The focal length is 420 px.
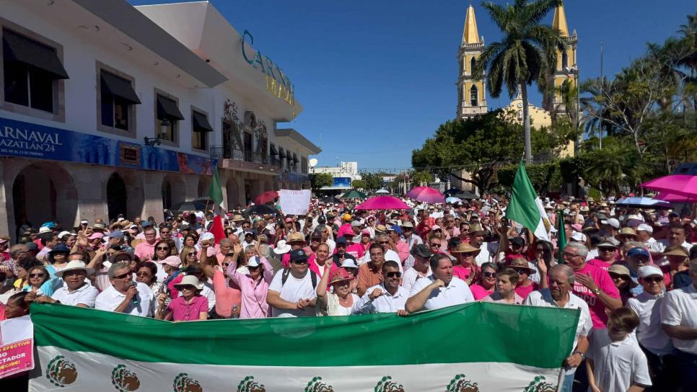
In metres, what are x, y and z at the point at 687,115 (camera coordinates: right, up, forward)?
(22.84, 5.41, 28.48)

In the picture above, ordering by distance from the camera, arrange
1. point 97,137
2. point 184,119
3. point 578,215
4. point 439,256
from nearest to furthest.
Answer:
point 439,256 → point 578,215 → point 97,137 → point 184,119

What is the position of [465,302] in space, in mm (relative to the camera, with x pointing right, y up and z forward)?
(1051, -954, 3797)

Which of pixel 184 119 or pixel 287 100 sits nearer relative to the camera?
pixel 184 119

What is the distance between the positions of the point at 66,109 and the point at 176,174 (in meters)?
7.28

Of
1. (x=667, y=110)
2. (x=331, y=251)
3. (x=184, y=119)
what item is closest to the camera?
(x=331, y=251)

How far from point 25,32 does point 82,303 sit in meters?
11.2

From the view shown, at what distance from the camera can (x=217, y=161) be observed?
2362 cm

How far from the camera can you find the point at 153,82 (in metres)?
18.3

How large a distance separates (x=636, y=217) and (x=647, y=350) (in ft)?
17.8

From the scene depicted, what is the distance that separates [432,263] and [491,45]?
31240 mm

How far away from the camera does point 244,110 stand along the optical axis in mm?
29500

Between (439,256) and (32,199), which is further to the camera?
(32,199)

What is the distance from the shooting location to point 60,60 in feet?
42.9

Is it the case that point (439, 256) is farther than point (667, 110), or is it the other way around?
point (667, 110)

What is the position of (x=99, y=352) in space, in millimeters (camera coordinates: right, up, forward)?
(-2249, -1413, 3830)

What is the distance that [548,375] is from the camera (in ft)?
11.0

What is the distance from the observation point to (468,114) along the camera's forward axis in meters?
64.1

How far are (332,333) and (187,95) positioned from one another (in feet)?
67.3

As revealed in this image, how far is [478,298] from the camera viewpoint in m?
4.39

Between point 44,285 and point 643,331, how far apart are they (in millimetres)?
6021

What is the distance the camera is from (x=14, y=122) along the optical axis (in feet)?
36.3

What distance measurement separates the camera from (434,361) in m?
3.52
